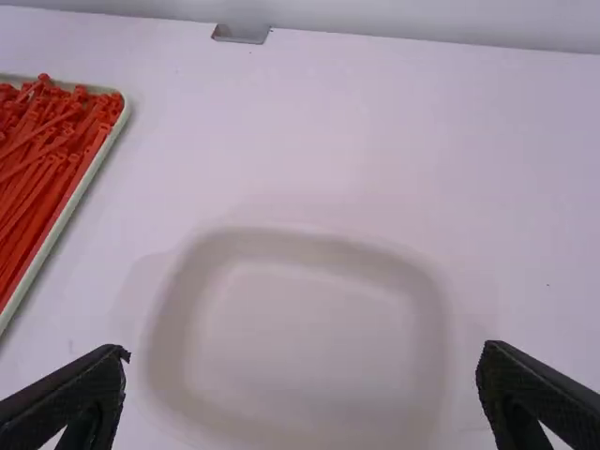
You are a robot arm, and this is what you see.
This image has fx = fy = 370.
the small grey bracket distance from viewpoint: 434 mm
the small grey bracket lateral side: Left
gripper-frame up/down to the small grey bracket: 93 mm up
